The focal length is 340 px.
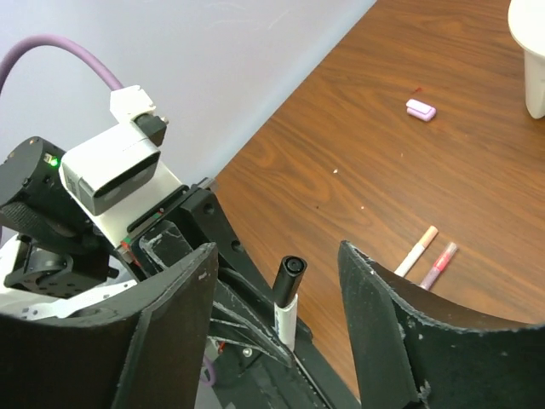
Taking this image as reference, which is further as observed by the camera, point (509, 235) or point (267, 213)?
point (267, 213)

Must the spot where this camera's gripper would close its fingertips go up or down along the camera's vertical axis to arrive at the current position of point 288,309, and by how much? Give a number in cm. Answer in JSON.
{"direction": "down", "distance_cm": 3.5}

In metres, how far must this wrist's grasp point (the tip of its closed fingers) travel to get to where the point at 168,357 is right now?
0.07

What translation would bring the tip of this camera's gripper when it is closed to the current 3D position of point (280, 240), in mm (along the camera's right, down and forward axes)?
(4, 34, 416)

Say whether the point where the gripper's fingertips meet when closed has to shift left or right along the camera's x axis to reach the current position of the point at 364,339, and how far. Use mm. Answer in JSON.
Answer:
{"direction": "right", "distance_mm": 27}

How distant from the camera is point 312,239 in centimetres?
53.7

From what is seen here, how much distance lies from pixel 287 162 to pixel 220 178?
0.16 metres

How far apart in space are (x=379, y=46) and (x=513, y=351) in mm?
707

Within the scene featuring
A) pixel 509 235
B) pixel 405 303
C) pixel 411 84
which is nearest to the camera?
pixel 405 303

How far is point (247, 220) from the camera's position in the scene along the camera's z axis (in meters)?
0.62

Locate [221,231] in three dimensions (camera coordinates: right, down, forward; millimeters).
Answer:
(-38, 14, 220)

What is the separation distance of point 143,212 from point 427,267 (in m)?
0.37

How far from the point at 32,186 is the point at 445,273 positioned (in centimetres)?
43.5

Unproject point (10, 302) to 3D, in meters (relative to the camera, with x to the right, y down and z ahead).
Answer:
(-0.259, 0.089, 0.319)

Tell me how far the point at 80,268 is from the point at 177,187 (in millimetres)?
129

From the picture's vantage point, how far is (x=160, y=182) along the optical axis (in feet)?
0.70

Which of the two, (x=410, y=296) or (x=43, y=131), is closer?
(x=410, y=296)

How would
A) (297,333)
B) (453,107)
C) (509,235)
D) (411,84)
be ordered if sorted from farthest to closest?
(411,84)
(453,107)
(509,235)
(297,333)

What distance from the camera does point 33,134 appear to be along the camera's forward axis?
1.713 feet

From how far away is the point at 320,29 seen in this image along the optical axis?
27.64 inches

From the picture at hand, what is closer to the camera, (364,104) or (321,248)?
(321,248)

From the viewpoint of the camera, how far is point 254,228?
605 mm

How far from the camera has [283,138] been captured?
26.08 inches

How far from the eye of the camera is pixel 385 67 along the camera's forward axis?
0.61m

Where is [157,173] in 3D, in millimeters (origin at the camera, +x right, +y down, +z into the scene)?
(-77, -23, 211)

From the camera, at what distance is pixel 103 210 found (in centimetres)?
18.3

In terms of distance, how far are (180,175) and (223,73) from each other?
22.6 cm
